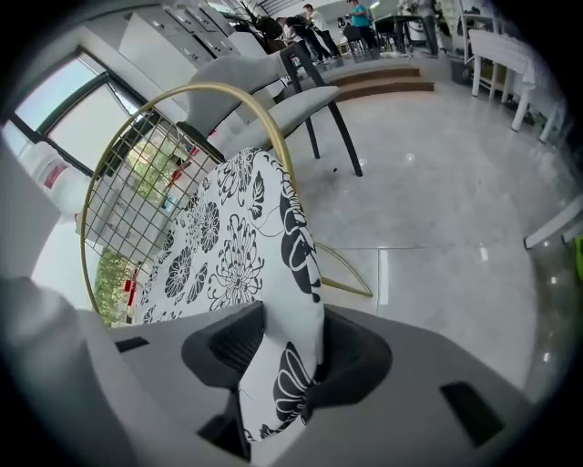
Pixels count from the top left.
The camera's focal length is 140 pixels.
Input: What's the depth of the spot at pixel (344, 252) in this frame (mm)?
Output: 506 millimetres.
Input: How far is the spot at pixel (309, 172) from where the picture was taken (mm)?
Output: 781 millimetres.
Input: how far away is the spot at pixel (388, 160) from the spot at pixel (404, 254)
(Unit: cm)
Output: 49.3 centimetres.
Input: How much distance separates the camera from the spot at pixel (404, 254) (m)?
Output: 0.396 metres.
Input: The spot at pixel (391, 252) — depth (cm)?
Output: 42.3 centimetres.
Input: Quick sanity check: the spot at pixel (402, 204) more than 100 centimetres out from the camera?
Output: No.
